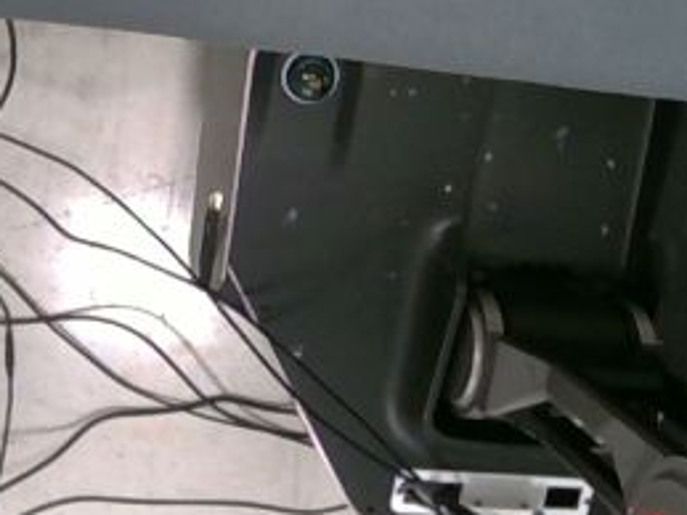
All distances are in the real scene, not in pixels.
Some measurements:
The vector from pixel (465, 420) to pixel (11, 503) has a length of 76.0 cm.
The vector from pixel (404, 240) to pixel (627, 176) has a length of 23.0 cm.
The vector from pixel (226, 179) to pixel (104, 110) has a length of 31.0 cm.
